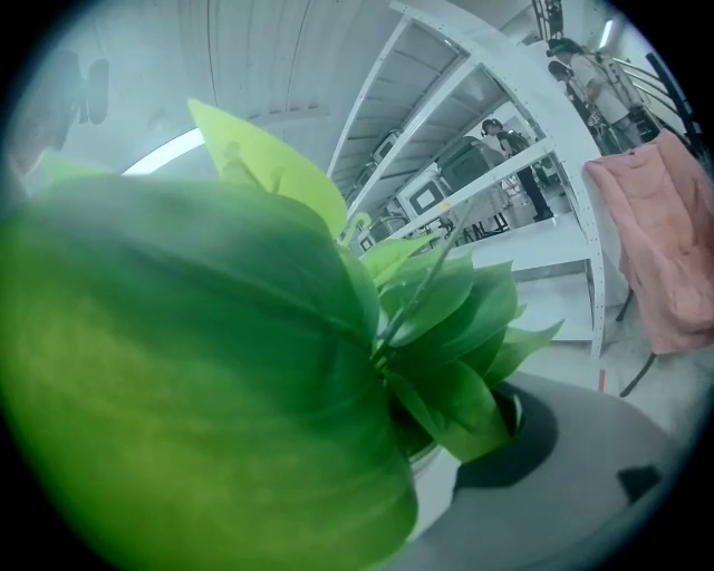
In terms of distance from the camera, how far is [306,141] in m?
1.891

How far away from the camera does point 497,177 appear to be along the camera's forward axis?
0.479 meters

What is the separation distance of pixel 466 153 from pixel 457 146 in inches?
2.37

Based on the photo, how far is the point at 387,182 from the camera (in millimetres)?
1186

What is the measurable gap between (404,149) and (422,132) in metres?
0.140

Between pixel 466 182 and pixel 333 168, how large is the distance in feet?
3.600

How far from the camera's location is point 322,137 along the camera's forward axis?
190.1 centimetres

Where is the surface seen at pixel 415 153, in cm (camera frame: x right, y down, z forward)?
(38.8, -85.2, 90.5)

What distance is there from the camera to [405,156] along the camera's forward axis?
0.895 meters

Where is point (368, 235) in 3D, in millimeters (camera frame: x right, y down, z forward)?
(128, -490, 1694)

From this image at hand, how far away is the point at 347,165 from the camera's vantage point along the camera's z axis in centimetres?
136.9

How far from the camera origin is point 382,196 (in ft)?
4.804

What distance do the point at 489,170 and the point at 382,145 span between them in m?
0.695

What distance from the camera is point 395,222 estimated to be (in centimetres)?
143.3

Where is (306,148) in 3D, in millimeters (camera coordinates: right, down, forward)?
(-740, -1991, 2040)

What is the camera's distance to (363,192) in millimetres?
1167
